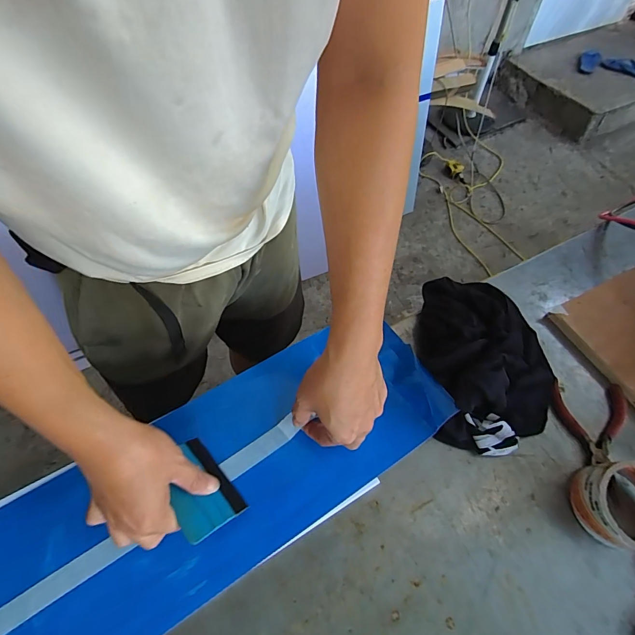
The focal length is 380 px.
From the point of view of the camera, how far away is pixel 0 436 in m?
1.165

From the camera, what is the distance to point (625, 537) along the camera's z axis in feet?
1.188

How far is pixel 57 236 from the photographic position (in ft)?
0.999

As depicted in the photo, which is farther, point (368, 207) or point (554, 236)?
point (554, 236)

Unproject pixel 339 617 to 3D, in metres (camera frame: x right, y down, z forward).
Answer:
(0.022, 0.294, 0.368)

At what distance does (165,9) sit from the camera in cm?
18.2

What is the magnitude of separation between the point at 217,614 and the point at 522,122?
2.432 meters

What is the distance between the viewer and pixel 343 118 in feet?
0.984

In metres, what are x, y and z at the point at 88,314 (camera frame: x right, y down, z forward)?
(-0.289, -0.003, 0.473)

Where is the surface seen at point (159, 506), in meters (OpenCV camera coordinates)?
(-0.138, 0.166, 0.329)

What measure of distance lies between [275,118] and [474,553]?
18.03 inches

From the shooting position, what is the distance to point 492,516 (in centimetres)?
41.6

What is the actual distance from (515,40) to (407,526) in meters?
2.584

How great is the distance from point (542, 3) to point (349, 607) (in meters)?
2.848

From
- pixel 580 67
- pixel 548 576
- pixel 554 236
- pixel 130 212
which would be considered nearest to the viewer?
pixel 130 212

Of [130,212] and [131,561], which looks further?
[131,561]

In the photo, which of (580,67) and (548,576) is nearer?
(548,576)

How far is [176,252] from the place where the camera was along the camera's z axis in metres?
0.349

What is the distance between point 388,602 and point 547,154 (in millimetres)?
2197

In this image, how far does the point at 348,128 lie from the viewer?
0.978ft

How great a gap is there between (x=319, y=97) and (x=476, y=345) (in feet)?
1.085

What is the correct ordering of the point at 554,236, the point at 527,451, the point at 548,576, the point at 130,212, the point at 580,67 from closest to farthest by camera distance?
the point at 130,212, the point at 548,576, the point at 527,451, the point at 554,236, the point at 580,67

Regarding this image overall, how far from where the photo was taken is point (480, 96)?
1822 mm
